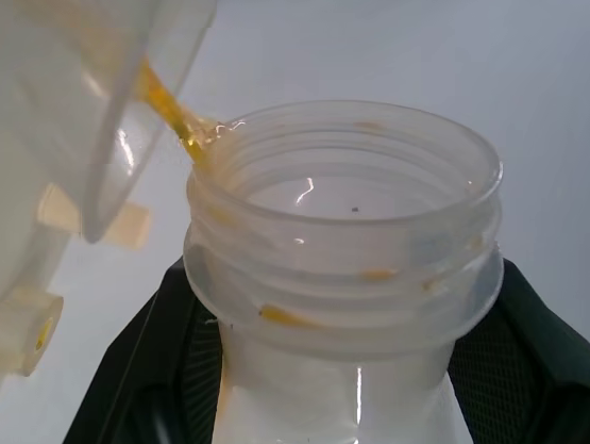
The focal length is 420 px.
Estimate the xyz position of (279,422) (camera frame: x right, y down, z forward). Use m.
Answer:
(-0.003, 0.043, 0.090)

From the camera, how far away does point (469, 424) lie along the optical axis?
0.080 metres

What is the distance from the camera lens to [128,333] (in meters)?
0.065

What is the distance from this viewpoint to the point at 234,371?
7.9cm

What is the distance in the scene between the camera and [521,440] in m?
0.066

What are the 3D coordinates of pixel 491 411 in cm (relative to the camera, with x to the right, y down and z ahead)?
(3.3, 3.2, 7.2)

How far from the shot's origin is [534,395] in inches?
2.51

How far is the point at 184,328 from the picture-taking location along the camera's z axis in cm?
6.5

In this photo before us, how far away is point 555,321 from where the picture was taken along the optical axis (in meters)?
0.070

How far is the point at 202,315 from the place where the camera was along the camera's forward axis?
0.068m

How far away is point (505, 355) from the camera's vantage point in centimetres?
6.8

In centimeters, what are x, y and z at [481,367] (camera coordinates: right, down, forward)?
(3.2, 2.5, 7.4)
